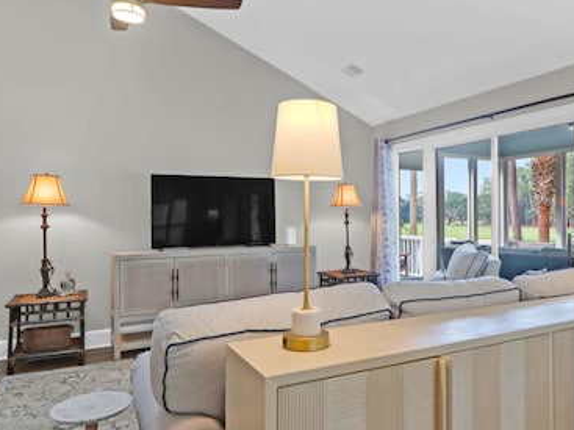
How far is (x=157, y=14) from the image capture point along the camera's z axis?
17.0ft

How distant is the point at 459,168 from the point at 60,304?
4035mm

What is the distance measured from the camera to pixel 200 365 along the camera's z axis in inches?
57.0

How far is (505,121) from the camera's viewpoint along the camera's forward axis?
4.17m

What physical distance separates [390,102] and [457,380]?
4473 millimetres

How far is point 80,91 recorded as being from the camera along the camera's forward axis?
4.92 m

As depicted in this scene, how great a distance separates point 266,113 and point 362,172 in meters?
1.41

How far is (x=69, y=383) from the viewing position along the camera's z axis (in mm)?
3888

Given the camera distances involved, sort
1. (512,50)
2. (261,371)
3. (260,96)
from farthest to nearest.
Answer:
(260,96), (512,50), (261,371)

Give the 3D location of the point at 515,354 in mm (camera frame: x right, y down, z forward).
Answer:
(724, 443, 1445)

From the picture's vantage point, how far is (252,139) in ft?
18.3

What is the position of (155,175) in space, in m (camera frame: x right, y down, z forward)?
(-1.24, -0.38, 5.01)

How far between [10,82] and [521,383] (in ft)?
15.8

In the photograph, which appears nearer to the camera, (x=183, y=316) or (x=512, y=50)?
(x=183, y=316)

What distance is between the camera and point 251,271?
16.4 feet

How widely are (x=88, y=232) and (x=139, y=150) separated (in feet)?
3.01

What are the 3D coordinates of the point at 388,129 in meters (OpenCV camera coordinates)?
(1.27, -1.06, 5.87)

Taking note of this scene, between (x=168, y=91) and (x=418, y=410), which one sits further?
(x=168, y=91)

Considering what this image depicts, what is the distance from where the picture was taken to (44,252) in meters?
4.47

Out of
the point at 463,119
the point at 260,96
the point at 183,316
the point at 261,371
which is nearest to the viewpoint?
the point at 261,371

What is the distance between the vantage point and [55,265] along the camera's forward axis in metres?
4.86

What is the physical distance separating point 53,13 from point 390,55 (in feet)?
10.2

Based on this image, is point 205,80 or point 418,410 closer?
point 418,410
